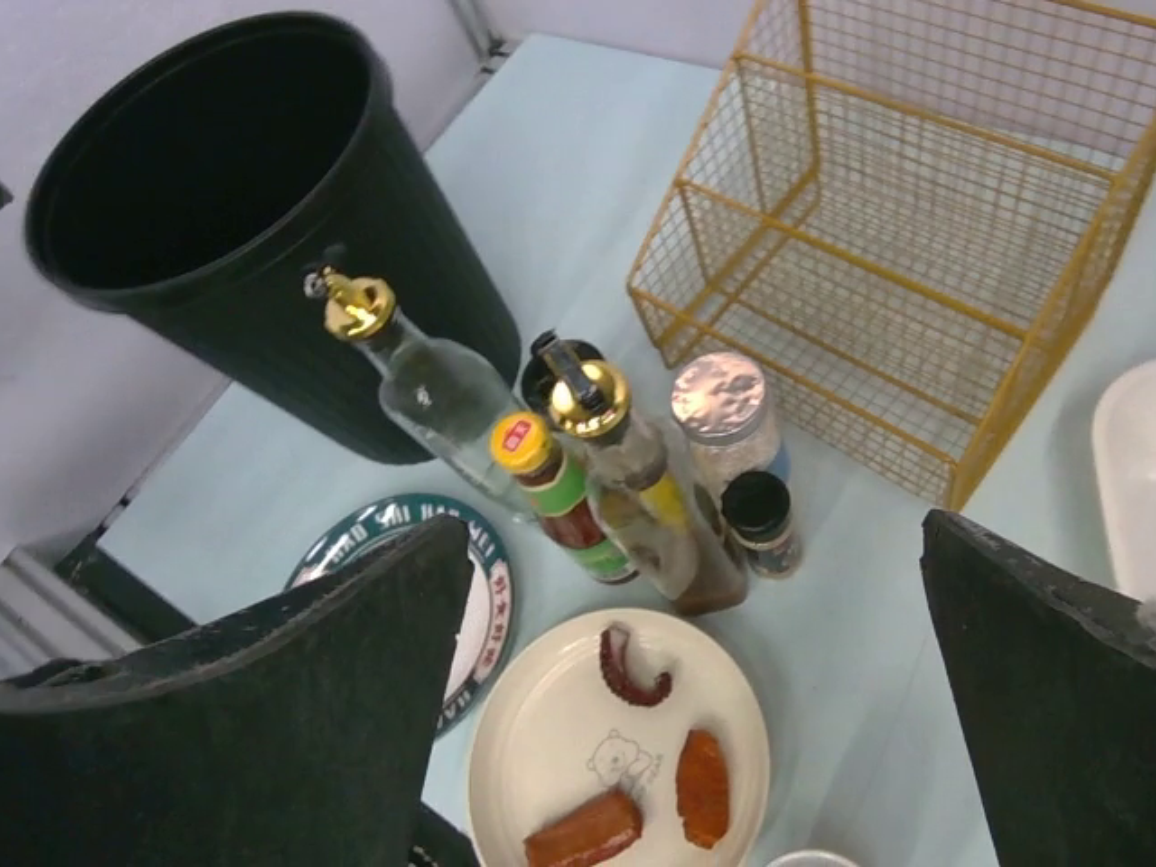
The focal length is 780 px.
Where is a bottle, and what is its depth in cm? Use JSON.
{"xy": [443, 392], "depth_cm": 43.5}
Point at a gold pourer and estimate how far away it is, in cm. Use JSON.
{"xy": [362, 302], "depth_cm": 38.0}
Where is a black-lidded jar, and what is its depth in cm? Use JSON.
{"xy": [755, 497], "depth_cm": 46.3}
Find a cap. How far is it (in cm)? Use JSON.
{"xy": [522, 443], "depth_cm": 41.1}
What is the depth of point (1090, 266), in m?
0.461
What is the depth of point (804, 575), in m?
0.540
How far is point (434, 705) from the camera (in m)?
0.130
